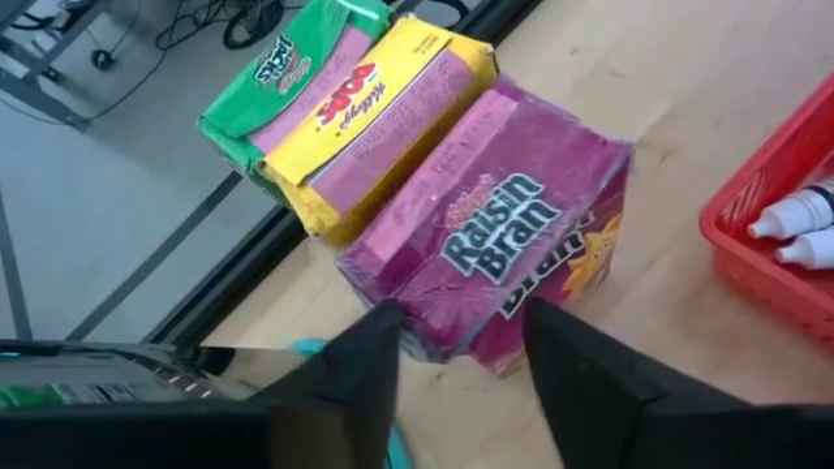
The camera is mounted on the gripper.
Is the yellow box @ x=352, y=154 less than 73 millimetres from the gripper's fingertips? (yes/no) yes
